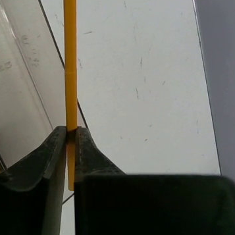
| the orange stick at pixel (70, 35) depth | 11.3 cm |
